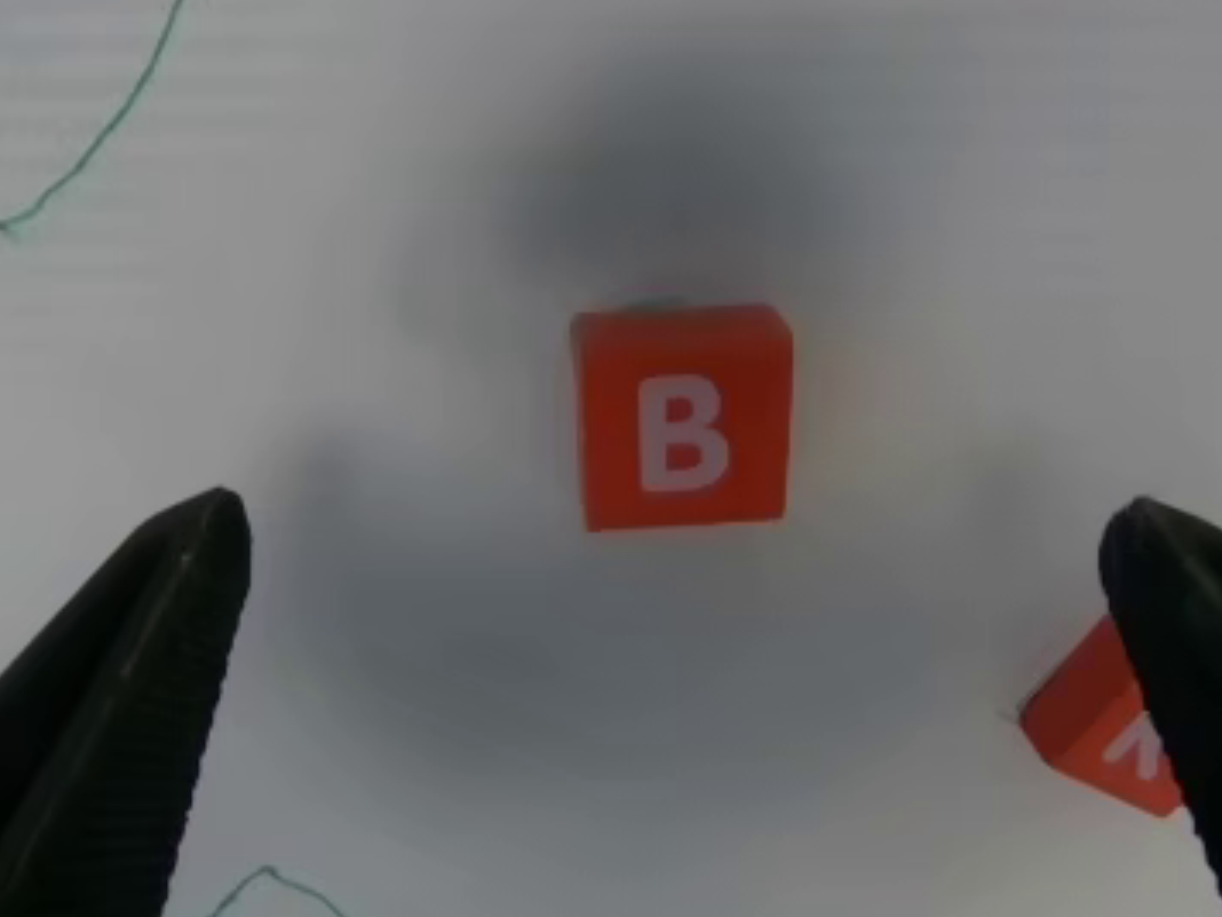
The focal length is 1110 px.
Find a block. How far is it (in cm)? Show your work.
Pixel: (681, 369)
Edge pixels: (681, 312), (692, 525)
Size in pixels = √((692 − 681)² + (525 − 312)²) = 213 px
True size ≈ 3.1 cm
Depth = focal length × true size ÷ size in pixels = 1110 × 3.1 ÷ 213 = 16.2 cm
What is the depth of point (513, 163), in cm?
15.3
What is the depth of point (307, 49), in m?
0.144
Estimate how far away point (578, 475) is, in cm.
17.7
